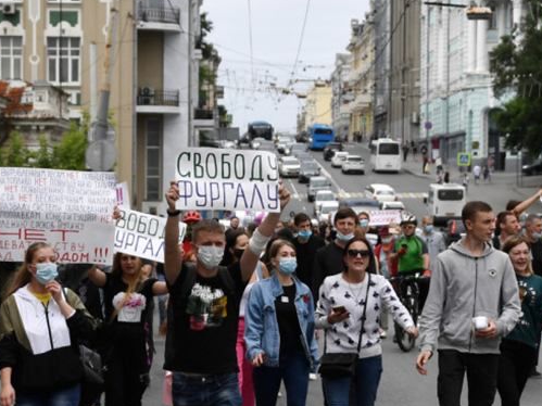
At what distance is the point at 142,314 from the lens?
1283 centimetres

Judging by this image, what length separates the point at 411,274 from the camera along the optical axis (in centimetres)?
2323

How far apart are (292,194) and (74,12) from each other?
5530 centimetres

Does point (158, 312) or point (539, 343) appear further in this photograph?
point (158, 312)

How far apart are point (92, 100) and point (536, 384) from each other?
5158 cm

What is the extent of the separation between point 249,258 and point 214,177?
3658mm

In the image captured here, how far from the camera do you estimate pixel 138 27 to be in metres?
77.2

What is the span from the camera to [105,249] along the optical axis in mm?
12552

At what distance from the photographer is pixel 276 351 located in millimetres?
11311

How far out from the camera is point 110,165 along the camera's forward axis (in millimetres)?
31564

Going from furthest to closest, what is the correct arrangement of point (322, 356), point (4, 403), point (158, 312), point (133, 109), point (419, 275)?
1. point (133, 109)
2. point (158, 312)
3. point (419, 275)
4. point (322, 356)
5. point (4, 403)

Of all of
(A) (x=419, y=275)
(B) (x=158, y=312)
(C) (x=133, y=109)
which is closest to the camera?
(A) (x=419, y=275)

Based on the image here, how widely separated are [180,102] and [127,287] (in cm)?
6729

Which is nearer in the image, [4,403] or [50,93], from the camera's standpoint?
[4,403]

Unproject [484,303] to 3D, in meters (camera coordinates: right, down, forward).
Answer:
(1.26, 0.59, 10.46)

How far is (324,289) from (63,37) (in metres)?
57.4

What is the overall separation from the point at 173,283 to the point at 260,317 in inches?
70.8

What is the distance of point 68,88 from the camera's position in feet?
224

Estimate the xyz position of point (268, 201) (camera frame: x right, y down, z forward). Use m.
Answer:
(-0.02, -0.01, 12.52)

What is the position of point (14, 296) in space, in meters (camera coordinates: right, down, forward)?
(-1.42, 0.52, 9.61)

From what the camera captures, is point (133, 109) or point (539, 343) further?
point (133, 109)

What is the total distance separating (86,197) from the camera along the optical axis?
41.5ft

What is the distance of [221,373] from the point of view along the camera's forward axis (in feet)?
30.4
